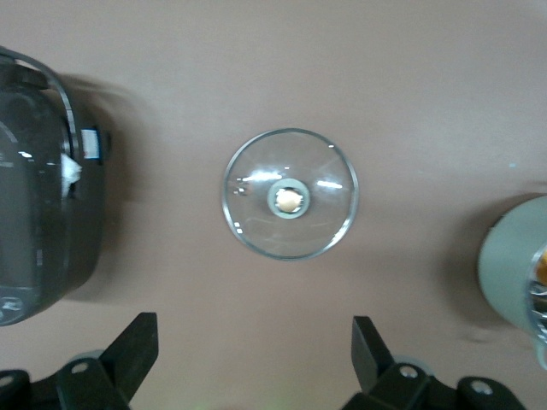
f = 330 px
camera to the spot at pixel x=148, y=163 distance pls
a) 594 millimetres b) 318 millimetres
a
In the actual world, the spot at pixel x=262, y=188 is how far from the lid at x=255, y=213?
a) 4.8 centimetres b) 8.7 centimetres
a
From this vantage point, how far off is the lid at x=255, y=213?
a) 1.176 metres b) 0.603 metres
b
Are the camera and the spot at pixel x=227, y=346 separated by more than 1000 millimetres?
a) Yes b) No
b
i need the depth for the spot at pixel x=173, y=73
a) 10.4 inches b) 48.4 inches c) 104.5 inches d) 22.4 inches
d
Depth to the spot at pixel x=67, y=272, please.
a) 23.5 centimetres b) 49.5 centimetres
b
